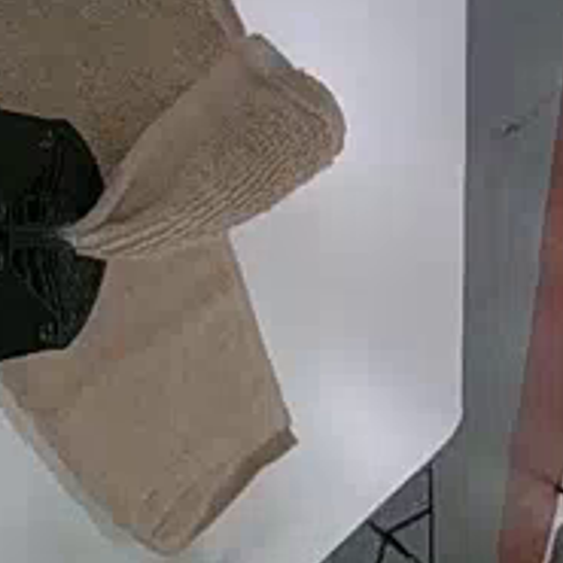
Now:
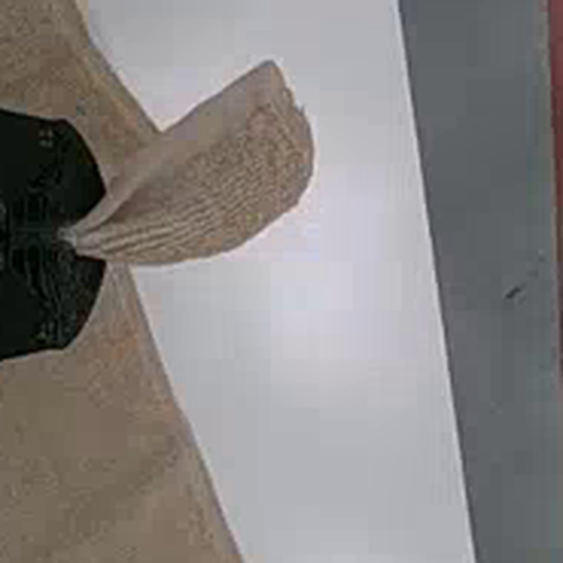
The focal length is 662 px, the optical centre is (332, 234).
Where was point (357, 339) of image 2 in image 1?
[388, 187]
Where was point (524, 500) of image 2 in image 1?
[495, 320]
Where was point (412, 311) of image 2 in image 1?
[439, 163]
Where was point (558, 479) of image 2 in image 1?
[528, 304]
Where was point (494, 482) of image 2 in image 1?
[470, 303]
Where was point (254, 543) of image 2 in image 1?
[282, 360]
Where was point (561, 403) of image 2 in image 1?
[542, 236]
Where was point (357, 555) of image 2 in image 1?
[366, 372]
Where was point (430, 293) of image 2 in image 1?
[458, 146]
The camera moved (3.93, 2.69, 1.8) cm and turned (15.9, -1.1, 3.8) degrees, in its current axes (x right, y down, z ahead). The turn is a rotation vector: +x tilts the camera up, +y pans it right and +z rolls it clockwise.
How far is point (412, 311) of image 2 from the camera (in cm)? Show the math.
Same point in image 1: (439, 163)
Lens distortion: small
Corrected for the turn = (439, 163) rotated by (-15.9, 1.1, -3.8) degrees = (454, 341)
Parallax in x = 454 - 412 = 42 px
Pixels from centre = 454 - 332 = 122 px
Depth = (focal length * move right - pixels from centre * move ahead) / parallax = (662 * 3.93 - 122 * 1.8) / 42 = (2601.66 - 219.6) / 42 = 2382.06 / 42 = 56.7 cm
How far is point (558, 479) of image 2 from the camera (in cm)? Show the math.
Same point in image 1: (528, 304)
Lens distortion: small
Corrected for the turn = (528, 304) rotated by (-15.9, 1.1, -3.8) degrees = (567, 486)
Parallax in x = 567 - 558 = 9 px, too small to triangulate
Depth: about 279.5 cm
